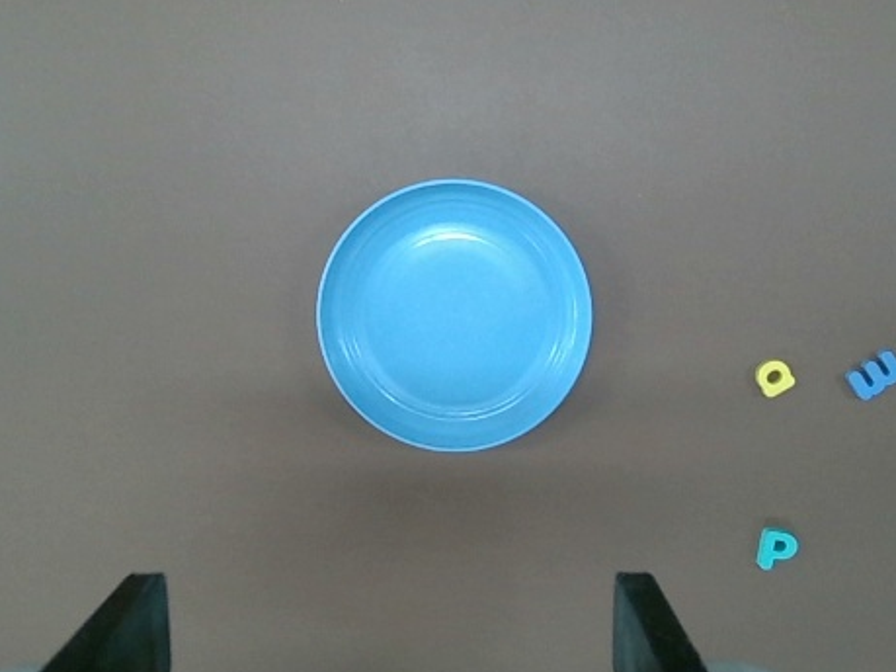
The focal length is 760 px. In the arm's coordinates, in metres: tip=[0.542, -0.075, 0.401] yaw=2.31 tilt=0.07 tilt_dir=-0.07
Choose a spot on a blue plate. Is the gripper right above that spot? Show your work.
Blue plate: at (453, 315)
Spot straight below the gripper: (455, 312)
Error right in the image: about -0.001 m
Error up in the image: about -0.001 m
Image right, in the arm's axes = (cos(yaw), sin(yaw)) = (cos(2.31), sin(2.31)) = (-0.674, 0.739)
Image up, in the arm's axes = (-sin(yaw), cos(yaw)) = (-0.739, -0.674)
Move = error right * image right + error up * image up = -0.001 * (-0.674, 0.739) + (-0.001) * (-0.739, -0.674) = (0.001, 0.000) m
Goal = tip + move = (0.542, -0.075) + (0.001, 0.000) = (0.543, -0.075) m
Length of the move = sqrt(0.001^2 + 0.000^2) = 0.001 m
Lined up (within 0.02 m)? 0.001 < 0.02, so yes
